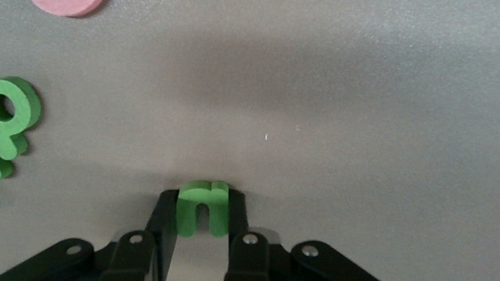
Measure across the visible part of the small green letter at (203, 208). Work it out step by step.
True size ~ 2.2 cm
Edges: (176, 208), (228, 208)
Size in pixels = 228 - 176 = 52 px
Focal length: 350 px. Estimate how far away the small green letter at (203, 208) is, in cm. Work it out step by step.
Distance = focal length * true size / size in pixels = 350 * 2.2 / 52 = 14.8 cm
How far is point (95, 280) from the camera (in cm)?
10.6
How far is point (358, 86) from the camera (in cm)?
14.8
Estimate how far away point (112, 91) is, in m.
0.148
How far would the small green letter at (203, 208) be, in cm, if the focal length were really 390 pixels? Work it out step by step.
Distance = focal length * true size / size in pixels = 390 * 2.2 / 52 = 16.5 cm
